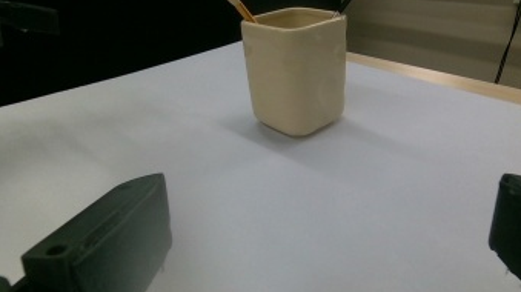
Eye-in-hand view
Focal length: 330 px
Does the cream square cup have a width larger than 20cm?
no
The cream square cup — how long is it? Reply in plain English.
At its longest, the cream square cup measures roughly 13.9cm.
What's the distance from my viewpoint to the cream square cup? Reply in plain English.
Relative to the camera, the cream square cup sits at a depth of 28.5cm.
